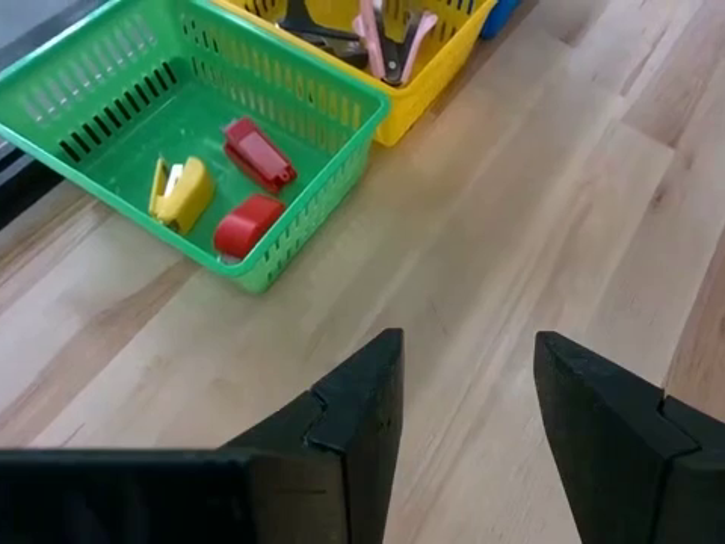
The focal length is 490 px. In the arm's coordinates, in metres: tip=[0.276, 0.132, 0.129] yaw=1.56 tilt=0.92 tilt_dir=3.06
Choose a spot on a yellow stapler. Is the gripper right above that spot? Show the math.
Yellow stapler: at (180, 195)
Spot straight below the gripper: (426, 470)
Offset right in the image ~ -0.124 m
Offset up in the image ~ 0.118 m
Image right, in the arm's axes = (cos(yaw), sin(yaw)) = (cos(1.56), sin(1.56)) = (0.011, 1.000)
Image up, in the arm's axes = (-sin(yaw), cos(yaw)) = (-1.000, 0.011)
Move = offset right * image right + offset up * image up = -0.124 * (0.011, 1.000) + 0.118 * (-1.000, 0.011) = (-0.119, -0.123) m
New position = tip + move = (0.276, 0.132) + (-0.119, -0.123) = (0.157, 0.009) m
Length of the move = sqrt((-0.119)**2 + (-0.123)**2) = 0.171 m
Lined up (within 0.02 m)? 0.171 >= 0.02, so no
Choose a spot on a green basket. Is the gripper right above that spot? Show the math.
Green basket: at (127, 92)
Spot straight below the gripper: (426, 470)
Offset right in the image ~ -0.168 m
Offset up in the image ~ 0.182 m
Image right, in the arm's axes = (cos(yaw), sin(yaw)) = (cos(1.56), sin(1.56)) = (0.011, 1.000)
Image up, in the arm's axes = (-sin(yaw), cos(yaw)) = (-1.000, 0.011)
Move = offset right * image right + offset up * image up = -0.168 * (0.011, 1.000) + 0.182 * (-1.000, 0.011) = (-0.184, -0.166) m
New position = tip + move = (0.276, 0.132) + (-0.184, -0.166) = (0.092, -0.034) m
Length of the move = sqrt((-0.184)**2 + (-0.166)**2) = 0.248 m
Lined up (within 0.02 m)? 0.248 >= 0.02, so no
